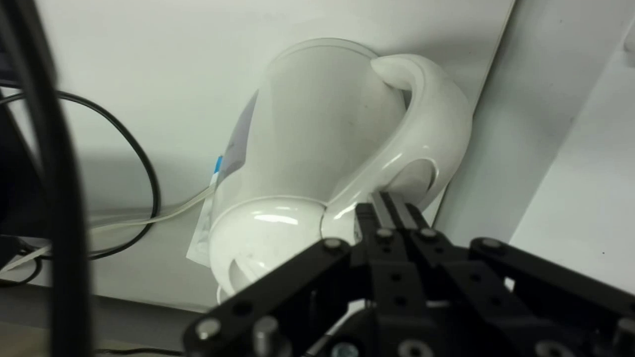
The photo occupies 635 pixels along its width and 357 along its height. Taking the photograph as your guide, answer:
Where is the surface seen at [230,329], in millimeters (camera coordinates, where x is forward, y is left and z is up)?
(87, 21, -36)

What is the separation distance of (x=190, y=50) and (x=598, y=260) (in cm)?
40.5

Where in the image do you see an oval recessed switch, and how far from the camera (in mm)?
(413,178), 169 mm

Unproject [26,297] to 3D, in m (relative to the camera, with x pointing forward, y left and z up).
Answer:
(0.635, 0.505, -0.206)

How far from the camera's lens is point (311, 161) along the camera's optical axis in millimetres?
198

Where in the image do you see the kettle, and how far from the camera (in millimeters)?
(323, 124), 222 millimeters

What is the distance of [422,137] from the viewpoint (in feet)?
0.53

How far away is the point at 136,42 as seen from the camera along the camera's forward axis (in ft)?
1.23

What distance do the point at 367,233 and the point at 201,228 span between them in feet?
1.35

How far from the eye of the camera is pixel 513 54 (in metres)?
0.32

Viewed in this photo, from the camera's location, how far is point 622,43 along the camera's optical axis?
0.20 meters

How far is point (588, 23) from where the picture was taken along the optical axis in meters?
0.22

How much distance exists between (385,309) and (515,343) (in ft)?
0.09

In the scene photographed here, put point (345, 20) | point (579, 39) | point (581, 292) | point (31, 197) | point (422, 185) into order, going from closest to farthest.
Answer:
point (581, 292), point (422, 185), point (579, 39), point (345, 20), point (31, 197)

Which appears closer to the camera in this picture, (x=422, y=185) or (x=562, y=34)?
(x=422, y=185)

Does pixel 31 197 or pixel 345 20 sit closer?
pixel 345 20

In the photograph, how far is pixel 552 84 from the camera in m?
0.25

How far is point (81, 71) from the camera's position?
1.322ft

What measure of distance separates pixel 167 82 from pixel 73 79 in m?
0.11
